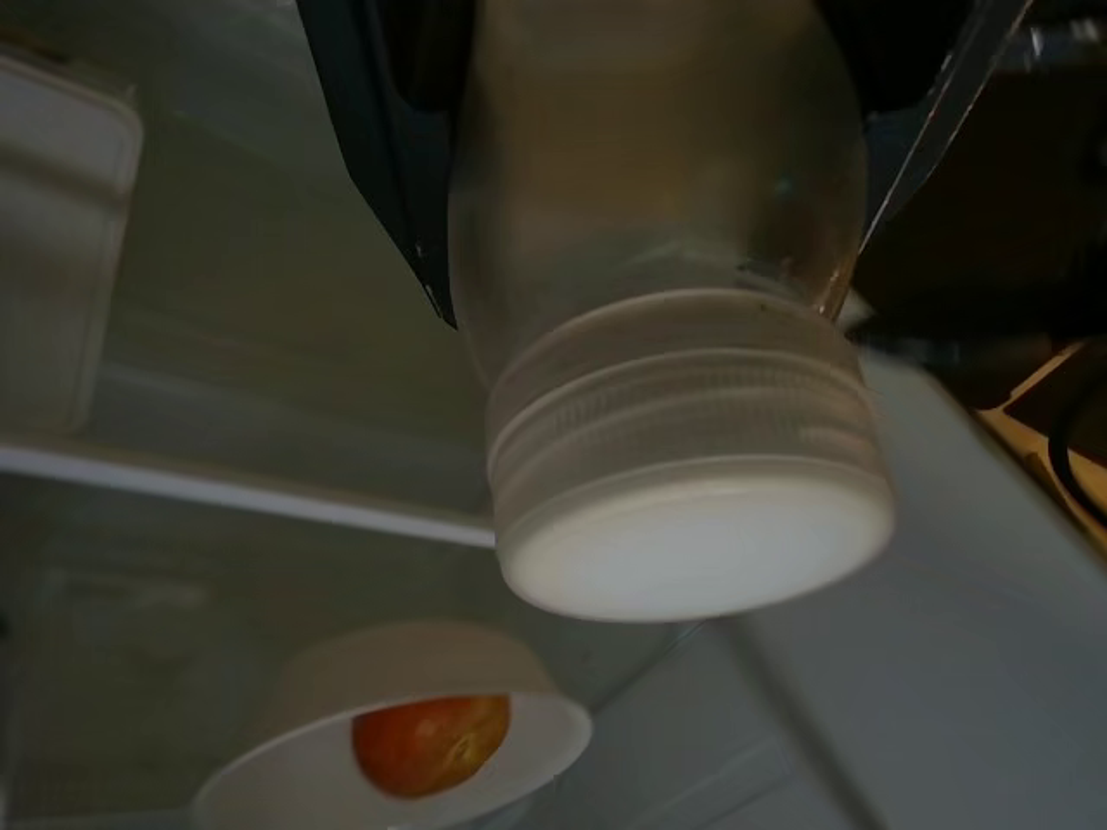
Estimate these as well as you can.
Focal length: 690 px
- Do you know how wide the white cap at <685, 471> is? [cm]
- 3.7cm
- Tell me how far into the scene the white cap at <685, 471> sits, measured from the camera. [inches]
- 2.2in
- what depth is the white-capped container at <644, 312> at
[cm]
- 6.2cm
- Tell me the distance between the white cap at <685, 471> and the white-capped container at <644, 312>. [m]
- 0.015m
